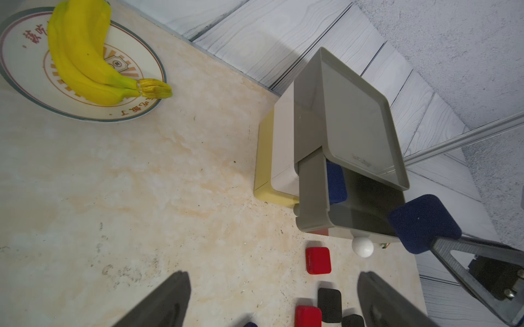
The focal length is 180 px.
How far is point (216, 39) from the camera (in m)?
0.425
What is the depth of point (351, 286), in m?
0.465
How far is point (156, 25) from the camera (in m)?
0.396
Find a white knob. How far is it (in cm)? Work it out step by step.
Location: (363, 247)
Edges: (352, 247), (373, 247)
Apparent size = 373 - 352 = 21 px
Real size ~ 2.8 cm
Depth = focal length * real size / apparent size = 180 * 2.8 / 21 = 24.0 cm
